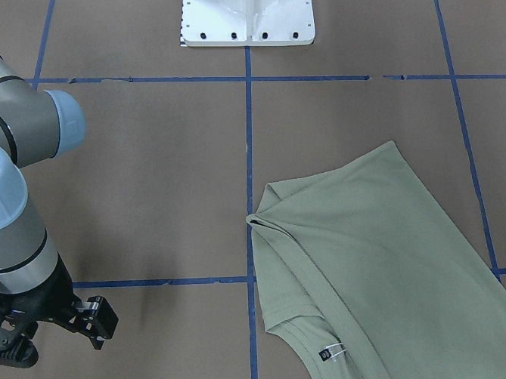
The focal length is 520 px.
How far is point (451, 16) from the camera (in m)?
1.088
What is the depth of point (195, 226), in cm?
87.0
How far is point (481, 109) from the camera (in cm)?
100.3
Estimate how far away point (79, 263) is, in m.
0.834
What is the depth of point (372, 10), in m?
1.086
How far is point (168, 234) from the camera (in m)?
0.860
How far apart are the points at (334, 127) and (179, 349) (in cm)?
47.5
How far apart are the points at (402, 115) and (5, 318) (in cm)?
73.5
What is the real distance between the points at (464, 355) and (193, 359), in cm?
40.7
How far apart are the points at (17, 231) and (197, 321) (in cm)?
37.8
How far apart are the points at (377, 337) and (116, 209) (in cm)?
47.6
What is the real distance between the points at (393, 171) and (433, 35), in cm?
34.5
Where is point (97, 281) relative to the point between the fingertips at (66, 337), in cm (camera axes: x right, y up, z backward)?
-0.7, 5.6, -13.4
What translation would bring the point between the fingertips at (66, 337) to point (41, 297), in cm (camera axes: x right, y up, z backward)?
3.2, 7.5, 13.7
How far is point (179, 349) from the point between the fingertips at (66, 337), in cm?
16.6
